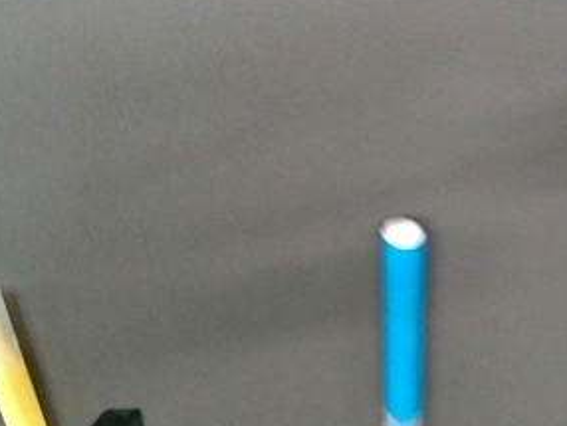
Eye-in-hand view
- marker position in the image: x=405, y=341
